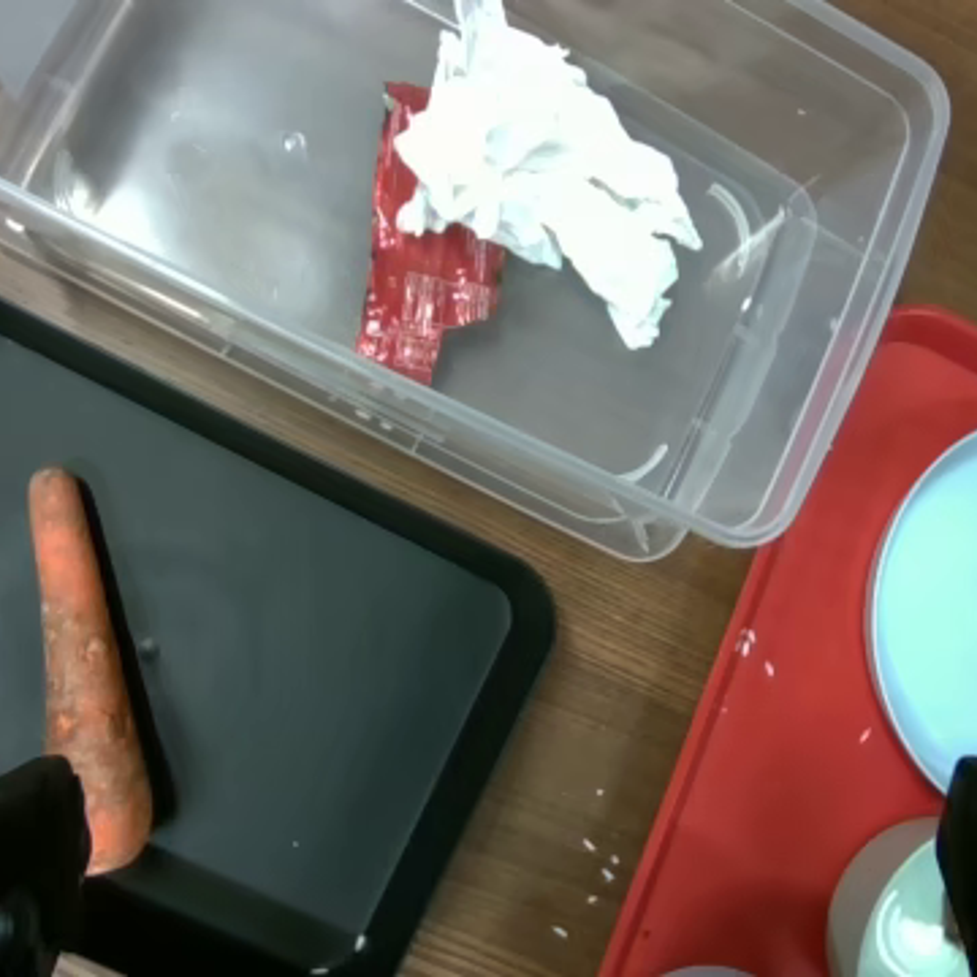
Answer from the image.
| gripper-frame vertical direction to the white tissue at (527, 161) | Up. |
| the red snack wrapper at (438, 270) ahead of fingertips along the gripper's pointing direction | 28.0 cm. |
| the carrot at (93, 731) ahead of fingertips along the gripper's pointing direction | 16.8 cm. |
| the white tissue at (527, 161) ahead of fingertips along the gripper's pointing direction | 29.2 cm. |
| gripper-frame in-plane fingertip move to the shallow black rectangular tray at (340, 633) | Left by 7.2 cm; down by 13.4 cm. |
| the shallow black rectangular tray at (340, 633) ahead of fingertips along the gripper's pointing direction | 22.1 cm. |
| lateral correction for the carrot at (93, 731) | Left. |
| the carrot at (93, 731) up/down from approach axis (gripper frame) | Down by 13.9 cm. |
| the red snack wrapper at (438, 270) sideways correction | Left by 3.3 cm. |
